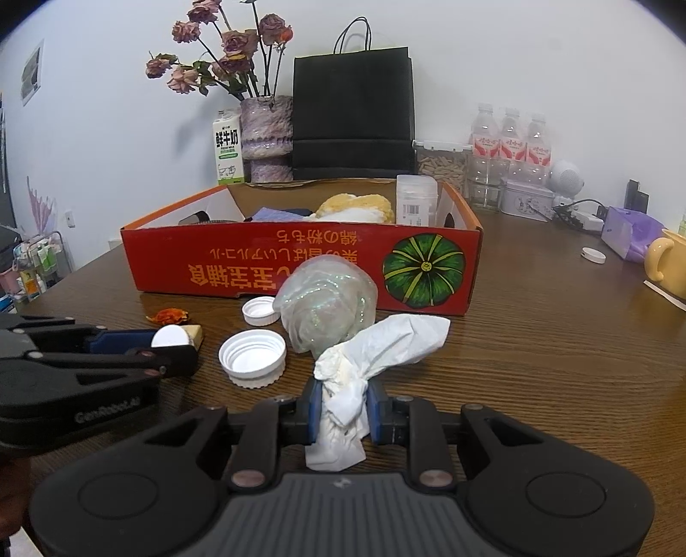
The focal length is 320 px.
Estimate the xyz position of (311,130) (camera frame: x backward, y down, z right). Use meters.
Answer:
(-0.609, -0.385, -0.071)

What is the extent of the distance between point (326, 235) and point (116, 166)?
4.055 feet

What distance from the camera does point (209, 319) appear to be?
0.823 ft

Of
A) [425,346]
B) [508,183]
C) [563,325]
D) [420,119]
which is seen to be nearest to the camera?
[425,346]

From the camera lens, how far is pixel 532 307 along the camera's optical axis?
25.6 centimetres

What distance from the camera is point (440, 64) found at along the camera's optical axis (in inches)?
21.32

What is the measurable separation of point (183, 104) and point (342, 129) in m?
0.583

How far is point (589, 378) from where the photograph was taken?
0.568 ft

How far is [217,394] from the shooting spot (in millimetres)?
180

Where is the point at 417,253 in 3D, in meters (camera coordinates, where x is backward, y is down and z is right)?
(-0.221, -0.039, 0.053)

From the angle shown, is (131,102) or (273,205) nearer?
(273,205)

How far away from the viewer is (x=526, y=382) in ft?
0.586

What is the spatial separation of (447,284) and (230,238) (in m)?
0.172

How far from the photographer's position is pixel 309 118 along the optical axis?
1.952ft

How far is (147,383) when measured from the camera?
0.389ft

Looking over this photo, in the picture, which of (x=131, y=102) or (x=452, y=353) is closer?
(x=452, y=353)

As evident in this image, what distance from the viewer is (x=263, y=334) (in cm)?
20.3

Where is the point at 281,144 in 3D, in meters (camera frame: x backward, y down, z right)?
(-0.646, -0.373, -0.141)

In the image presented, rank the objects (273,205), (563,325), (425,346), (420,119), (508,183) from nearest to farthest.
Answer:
(425,346)
(563,325)
(273,205)
(508,183)
(420,119)

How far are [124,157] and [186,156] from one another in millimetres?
354

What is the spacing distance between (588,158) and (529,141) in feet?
0.584

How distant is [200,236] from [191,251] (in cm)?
2.0

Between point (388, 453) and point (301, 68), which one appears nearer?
point (388, 453)
